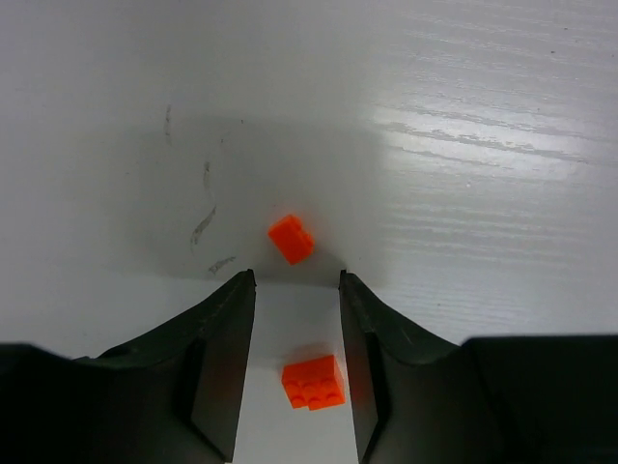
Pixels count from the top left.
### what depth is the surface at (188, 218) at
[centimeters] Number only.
14.6

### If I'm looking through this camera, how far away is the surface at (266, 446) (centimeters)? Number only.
18.3

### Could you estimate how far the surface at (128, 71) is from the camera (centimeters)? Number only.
12.9

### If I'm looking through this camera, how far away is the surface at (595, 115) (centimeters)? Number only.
12.6

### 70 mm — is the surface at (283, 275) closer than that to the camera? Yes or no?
no

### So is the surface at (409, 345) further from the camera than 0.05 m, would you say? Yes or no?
yes

